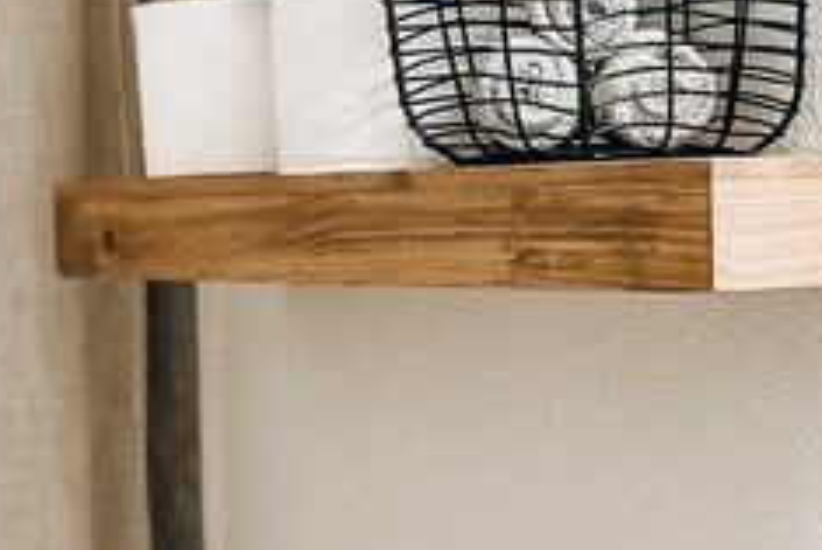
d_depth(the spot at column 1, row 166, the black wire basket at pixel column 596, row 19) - 0.46 metres.
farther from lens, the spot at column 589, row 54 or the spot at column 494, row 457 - The spot at column 494, row 457.
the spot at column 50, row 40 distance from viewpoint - 2.14 metres.
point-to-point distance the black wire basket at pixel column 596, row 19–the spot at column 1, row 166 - 0.59 metres.
